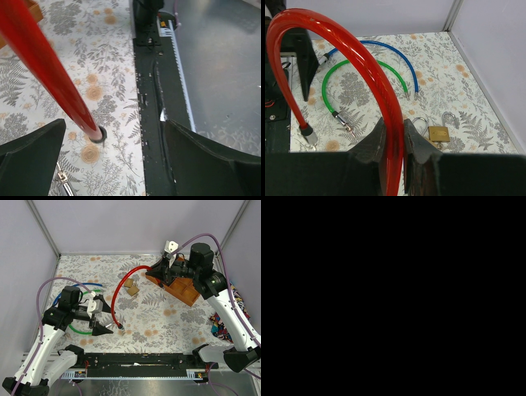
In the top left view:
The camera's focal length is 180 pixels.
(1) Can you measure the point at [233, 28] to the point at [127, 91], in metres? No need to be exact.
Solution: 0.42 m
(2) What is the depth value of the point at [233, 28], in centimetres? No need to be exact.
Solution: 58 cm
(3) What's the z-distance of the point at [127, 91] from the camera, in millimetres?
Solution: 446 mm
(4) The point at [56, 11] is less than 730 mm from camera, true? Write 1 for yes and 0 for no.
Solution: 1
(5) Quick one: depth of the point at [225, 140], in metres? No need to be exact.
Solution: 0.42 m
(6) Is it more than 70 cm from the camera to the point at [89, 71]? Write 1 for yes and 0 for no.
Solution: 0
